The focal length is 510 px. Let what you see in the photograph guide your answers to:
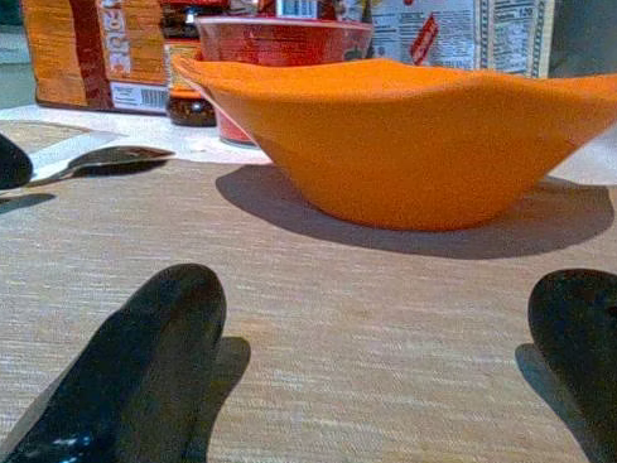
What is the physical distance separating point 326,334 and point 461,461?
0.046 meters

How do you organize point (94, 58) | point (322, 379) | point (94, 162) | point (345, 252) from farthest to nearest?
1. point (94, 58)
2. point (94, 162)
3. point (345, 252)
4. point (322, 379)

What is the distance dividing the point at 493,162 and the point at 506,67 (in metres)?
0.251

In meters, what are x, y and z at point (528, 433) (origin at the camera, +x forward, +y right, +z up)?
(0.088, 0.040, -0.036)

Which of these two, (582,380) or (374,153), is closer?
(582,380)

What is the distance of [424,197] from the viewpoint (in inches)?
6.75

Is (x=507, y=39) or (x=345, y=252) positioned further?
(x=507, y=39)

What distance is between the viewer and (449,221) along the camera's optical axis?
0.611 ft

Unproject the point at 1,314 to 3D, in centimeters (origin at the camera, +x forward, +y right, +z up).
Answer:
(12.9, -7.4, -2.1)

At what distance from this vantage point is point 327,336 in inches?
4.73

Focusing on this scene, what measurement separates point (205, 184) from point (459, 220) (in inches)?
4.89

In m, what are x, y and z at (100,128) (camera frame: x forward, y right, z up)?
(0.423, -0.164, 0.081)

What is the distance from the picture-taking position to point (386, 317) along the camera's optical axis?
0.129 m

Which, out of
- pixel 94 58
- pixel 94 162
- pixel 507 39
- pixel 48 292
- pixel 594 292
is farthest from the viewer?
pixel 94 58

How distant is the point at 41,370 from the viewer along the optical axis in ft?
0.352

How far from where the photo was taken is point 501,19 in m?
0.353

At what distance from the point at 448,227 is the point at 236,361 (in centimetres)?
11.0

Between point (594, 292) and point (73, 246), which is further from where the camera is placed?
point (73, 246)

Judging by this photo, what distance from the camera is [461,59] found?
1.192ft

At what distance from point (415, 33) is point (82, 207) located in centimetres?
28.7

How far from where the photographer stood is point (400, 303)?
0.135 m

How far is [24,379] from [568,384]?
4.12 inches

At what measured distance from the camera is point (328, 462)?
83 millimetres
